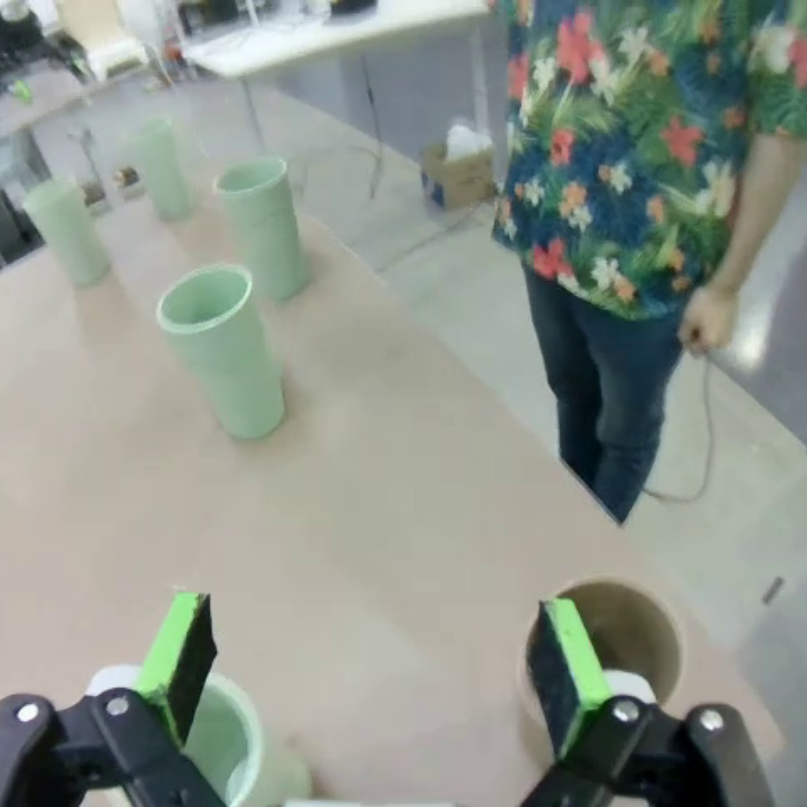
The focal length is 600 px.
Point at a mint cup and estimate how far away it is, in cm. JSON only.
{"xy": [234, 337], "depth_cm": 50.7}
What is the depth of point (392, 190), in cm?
252.1
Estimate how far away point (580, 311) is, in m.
0.802
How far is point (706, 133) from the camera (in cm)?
50.2
